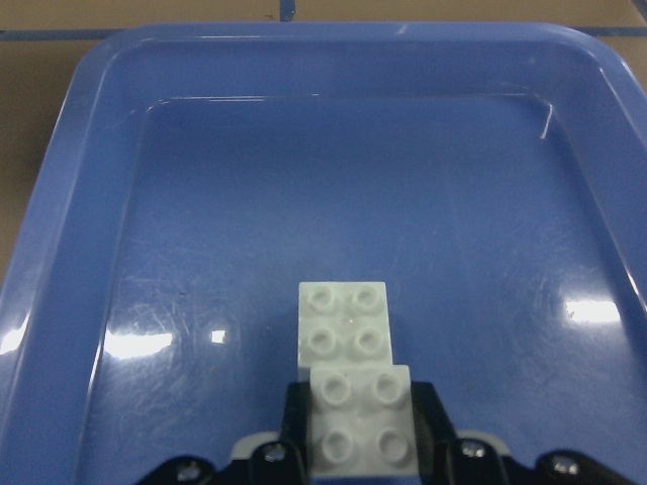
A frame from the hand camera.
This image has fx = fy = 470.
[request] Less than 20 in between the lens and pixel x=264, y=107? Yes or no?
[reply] Yes.
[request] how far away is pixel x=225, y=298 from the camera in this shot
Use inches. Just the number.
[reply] 7.5
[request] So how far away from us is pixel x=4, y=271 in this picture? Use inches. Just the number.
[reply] 7.7
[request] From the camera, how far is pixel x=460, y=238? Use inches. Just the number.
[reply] 8.2
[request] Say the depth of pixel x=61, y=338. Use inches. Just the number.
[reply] 6.3
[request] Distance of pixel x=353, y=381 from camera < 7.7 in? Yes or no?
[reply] Yes.
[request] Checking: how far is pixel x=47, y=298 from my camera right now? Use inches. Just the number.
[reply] 6.1
